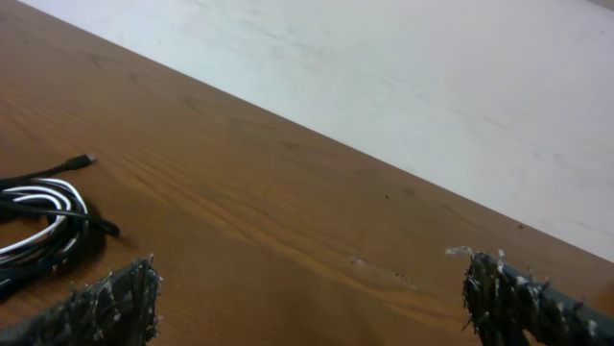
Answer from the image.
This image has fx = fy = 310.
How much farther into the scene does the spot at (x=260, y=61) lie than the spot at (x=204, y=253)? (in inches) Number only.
11.1

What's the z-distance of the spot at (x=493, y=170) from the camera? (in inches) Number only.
21.4

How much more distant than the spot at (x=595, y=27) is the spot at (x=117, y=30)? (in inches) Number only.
7.7

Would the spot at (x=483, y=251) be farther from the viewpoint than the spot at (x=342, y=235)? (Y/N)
Y.

